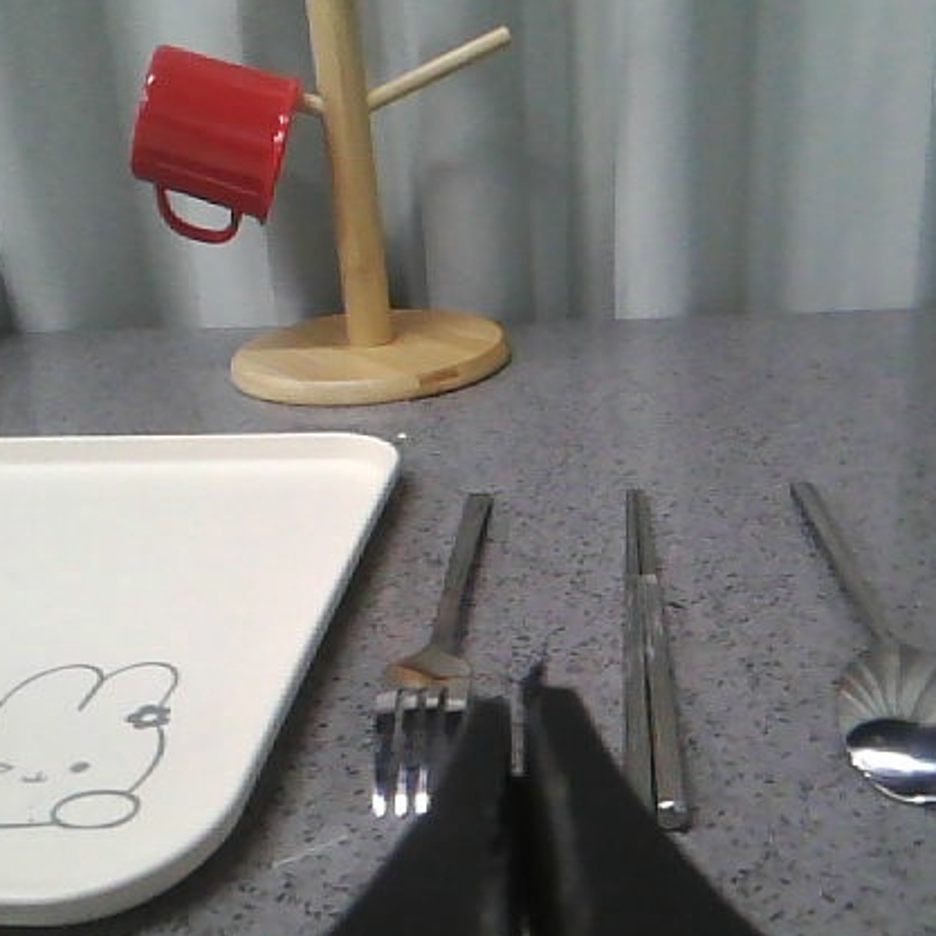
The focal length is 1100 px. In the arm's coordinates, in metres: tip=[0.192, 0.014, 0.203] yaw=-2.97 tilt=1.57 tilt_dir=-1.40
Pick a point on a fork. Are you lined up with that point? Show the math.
Fork: pixel (418, 708)
Spot straight below the gripper: below the picture
Error right in the picture ~ -0.032 m
Error up in the picture ~ 0.133 m
Picture right, in the arm's axes = (cos(yaw), sin(yaw)) = (cos(-2.97), sin(-2.97)) = (-0.985, -0.171)
Picture up, in the arm's axes = (-sin(yaw), cos(yaw)) = (0.171, -0.985)
Move = error right * picture right + error up * picture up = -0.032 * (-0.985, -0.171) + 0.133 * (0.171, -0.985) = (0.054, -0.126) m
Goal = tip + move = (0.192, 0.014) + (0.054, -0.126) = (0.246, -0.112) m
Distance to move = sqrt(0.054**2 + (-0.126)**2) = 0.137 m
Lined up (within 0.02 m)? 0.137 >= 0.02, so no
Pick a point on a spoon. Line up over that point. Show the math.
Spoon: pixel (919, 730)
Spot straight below the gripper: below the picture
Error right in the picture ~ 0.087 m
Error up in the picture ~ 0.129 m
Picture right, in the arm's axes = (cos(yaw), sin(yaw)) = (cos(-2.97), sin(-2.97)) = (-0.985, -0.171)
Picture up, in the arm's axes = (-sin(yaw), cos(yaw)) = (0.171, -0.985)
Move = error right * picture right + error up * picture up = 0.087 * (-0.985, -0.171) + 0.129 * (0.171, -0.985) = (-0.064, -0.142) m
Goal = tip + move = (0.192, 0.014) + (-0.064, -0.142) = (0.128, -0.128) m
Distance to move = sqrt((-0.064)**2 + (-0.142)**2) = 0.156 m
Already lined up (within 0.02 m)? 0.156 >= 0.02, so no
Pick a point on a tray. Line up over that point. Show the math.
Tray: pixel (54, 634)
Spot straight below the gripper: below the picture
Error right in the picture ~ -0.152 m
Error up in the picture ~ 0.207 m
Picture right, in the arm's axes = (cos(yaw), sin(yaw)) = (cos(-2.97), sin(-2.97)) = (-0.985, -0.171)
Picture up, in the arm's axes = (-sin(yaw), cos(yaw)) = (0.171, -0.985)
Move = error right * picture right + error up * picture up = -0.152 * (-0.985, -0.171) + 0.207 * (0.171, -0.985) = (0.185, -0.178) m
Goal = tip + move = (0.192, 0.014) + (0.185, -0.178) = (0.377, -0.164) m
Distance to move = sqrt(0.185**2 + (-0.178)**2) = 0.257 m
Already lined up (within 0.02 m)? 0.257 >= 0.02, so no
